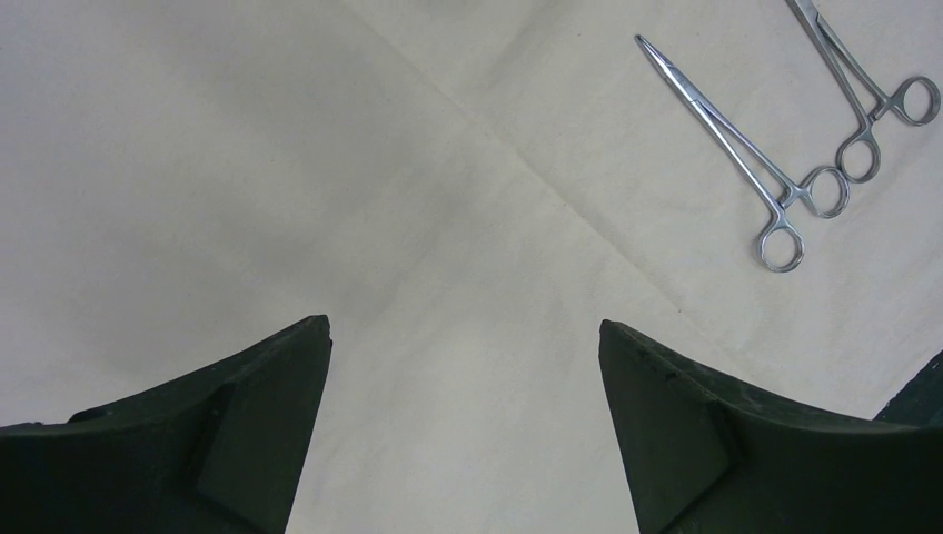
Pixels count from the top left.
Operator: Still short of the cloth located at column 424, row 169 after the jaws advance 8.8 cm straight ahead? True or false?
Robot: True
Operator: Looking at this frame, should the TCP go left to align with the cloth? True or false?
Robot: True
